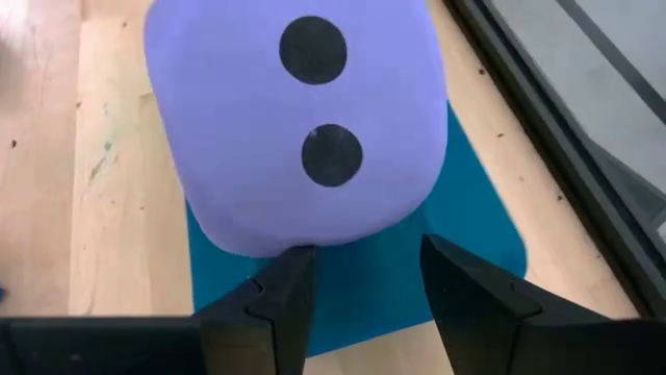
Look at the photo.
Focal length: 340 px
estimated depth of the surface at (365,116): 3 inches
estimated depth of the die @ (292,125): 3 inches
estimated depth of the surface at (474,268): 3 inches
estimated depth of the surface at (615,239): 8 inches
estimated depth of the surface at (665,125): 45 inches
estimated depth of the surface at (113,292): 8 inches
